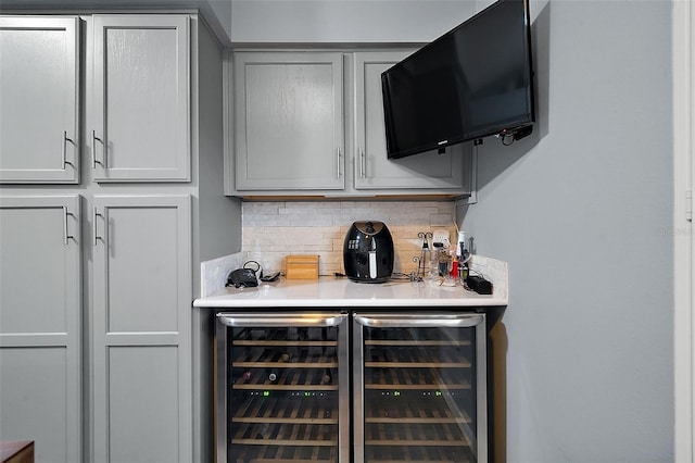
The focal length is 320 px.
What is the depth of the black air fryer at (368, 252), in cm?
190.5
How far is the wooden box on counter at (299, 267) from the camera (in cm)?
212.9
